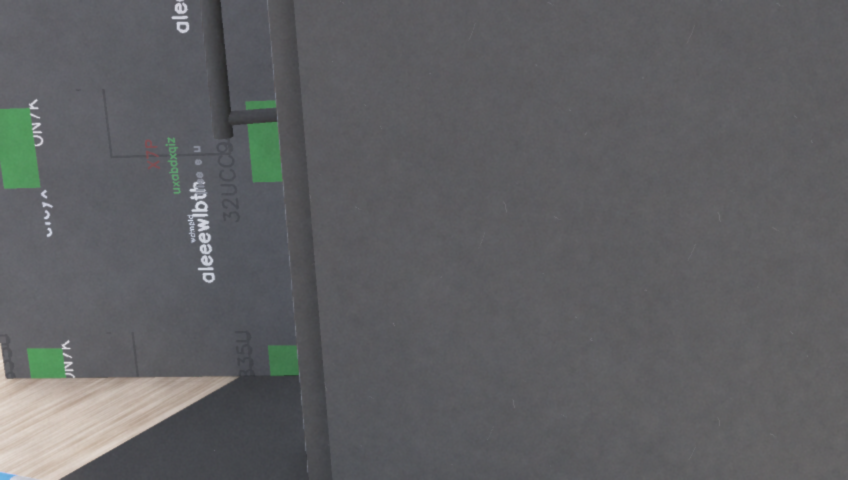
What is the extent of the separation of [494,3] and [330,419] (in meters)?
0.223

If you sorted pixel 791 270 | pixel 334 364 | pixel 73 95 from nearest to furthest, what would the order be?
pixel 791 270 → pixel 334 364 → pixel 73 95

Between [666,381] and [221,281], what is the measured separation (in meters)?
0.412

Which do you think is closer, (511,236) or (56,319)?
(511,236)

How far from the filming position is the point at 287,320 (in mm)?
1037

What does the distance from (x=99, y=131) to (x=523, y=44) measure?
0.418 m

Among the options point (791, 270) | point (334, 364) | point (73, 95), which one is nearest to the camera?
point (791, 270)

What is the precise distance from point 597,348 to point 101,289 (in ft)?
1.462

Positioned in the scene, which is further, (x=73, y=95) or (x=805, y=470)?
(x=73, y=95)

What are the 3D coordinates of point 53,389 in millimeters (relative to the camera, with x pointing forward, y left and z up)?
(1054, 247, -100)

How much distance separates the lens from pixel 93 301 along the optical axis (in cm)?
104.7

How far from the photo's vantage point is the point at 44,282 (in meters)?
1.046

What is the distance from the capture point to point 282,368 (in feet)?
3.437

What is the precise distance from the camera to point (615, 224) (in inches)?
26.97

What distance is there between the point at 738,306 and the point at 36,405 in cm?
53.0

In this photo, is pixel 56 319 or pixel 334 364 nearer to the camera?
pixel 334 364

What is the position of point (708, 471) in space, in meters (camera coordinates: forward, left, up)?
(0.706, -0.127, -0.104)

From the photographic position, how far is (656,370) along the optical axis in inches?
27.55

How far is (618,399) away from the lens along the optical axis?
710 mm

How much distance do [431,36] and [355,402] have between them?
7.27 inches

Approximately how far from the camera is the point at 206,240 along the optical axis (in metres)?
1.025

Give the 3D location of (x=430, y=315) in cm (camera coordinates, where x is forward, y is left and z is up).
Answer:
(73.0, -0.3, -3.5)

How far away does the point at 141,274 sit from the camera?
3.403 ft
